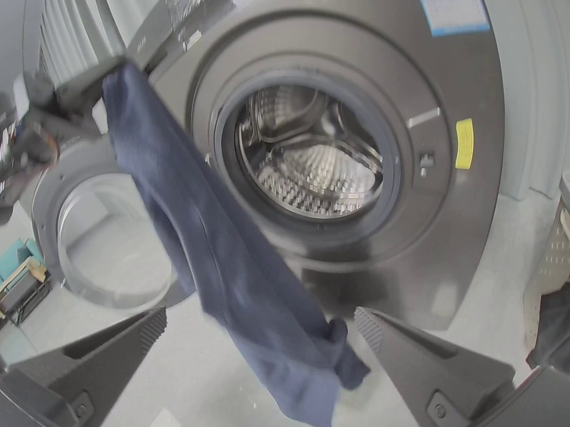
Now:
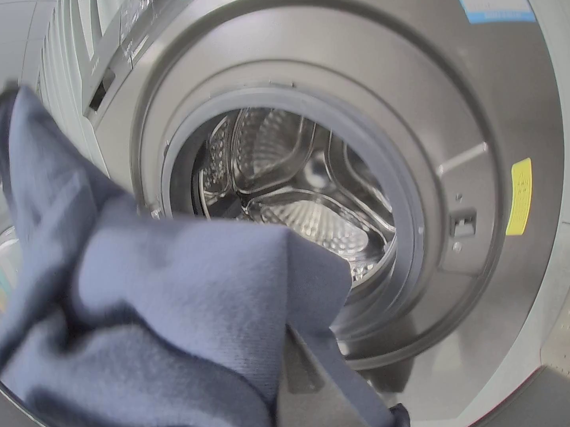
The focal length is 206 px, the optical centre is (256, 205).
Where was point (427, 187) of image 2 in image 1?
[402, 135]
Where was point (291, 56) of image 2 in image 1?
[314, 50]
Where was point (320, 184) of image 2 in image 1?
[333, 132]
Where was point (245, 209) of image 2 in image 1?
[269, 154]
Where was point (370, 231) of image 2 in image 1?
[377, 173]
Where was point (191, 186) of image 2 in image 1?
[234, 136]
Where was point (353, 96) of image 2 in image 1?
[354, 78]
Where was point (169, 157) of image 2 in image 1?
[222, 116]
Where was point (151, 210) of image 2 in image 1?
[203, 155]
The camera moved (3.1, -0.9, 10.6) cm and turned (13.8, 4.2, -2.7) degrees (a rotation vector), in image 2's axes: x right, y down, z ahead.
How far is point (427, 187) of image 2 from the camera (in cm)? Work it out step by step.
Same point in image 1: (402, 135)
Lens distortion: too large to triangulate
Estimated depth ~ 12.5 cm
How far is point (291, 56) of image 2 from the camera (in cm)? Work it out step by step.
Same point in image 1: (314, 50)
Lens distortion: too large to triangulate
Estimated depth ~ 13.7 cm
